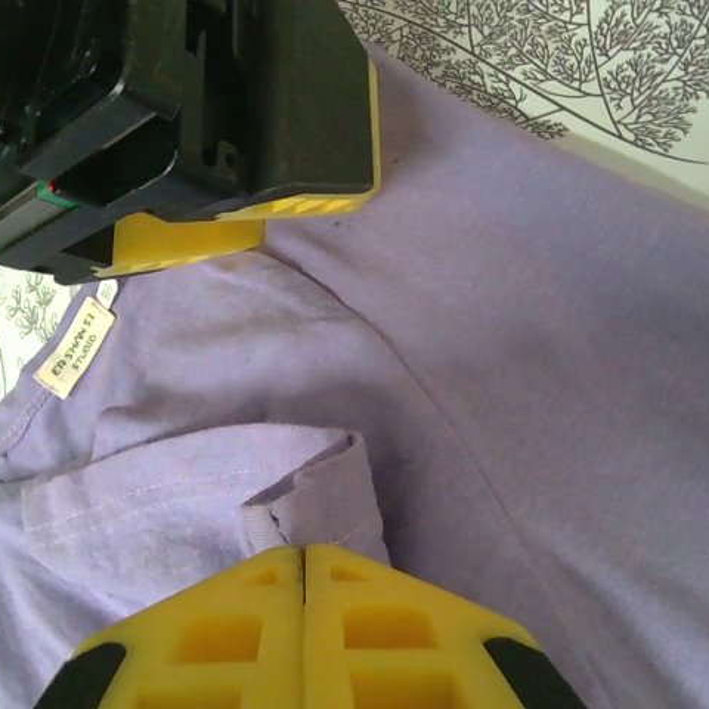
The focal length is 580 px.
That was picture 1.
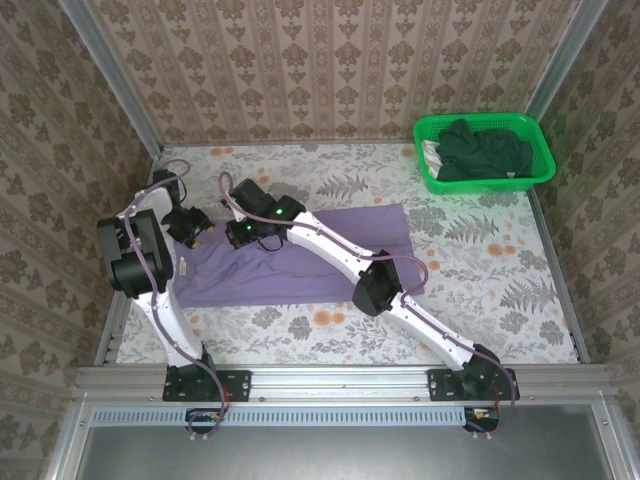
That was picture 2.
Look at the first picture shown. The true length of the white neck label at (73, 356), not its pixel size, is 4 centimeters.
